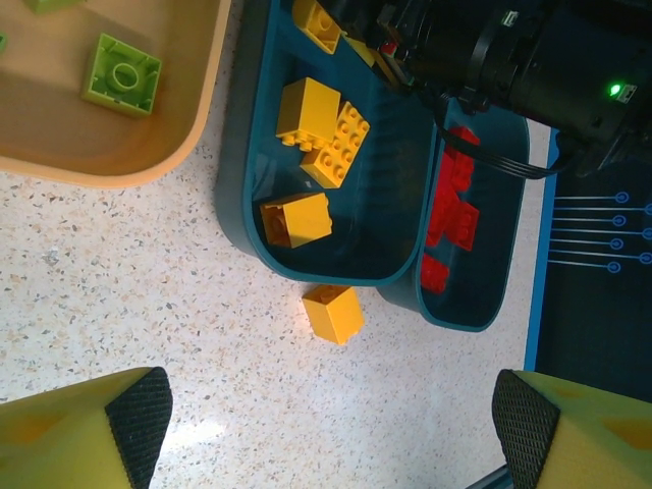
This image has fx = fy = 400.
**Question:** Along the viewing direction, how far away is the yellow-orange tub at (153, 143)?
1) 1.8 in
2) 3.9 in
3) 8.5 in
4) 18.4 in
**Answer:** 3)

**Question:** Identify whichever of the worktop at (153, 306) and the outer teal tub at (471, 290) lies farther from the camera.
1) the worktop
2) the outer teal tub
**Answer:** 2)

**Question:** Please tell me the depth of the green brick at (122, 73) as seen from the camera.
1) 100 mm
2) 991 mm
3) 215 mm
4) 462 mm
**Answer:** 3)

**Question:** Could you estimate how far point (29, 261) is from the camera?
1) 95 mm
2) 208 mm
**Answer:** 2)

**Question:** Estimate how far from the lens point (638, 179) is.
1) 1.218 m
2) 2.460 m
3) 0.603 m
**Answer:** 3)

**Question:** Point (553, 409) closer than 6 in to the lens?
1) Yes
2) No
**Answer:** 1)

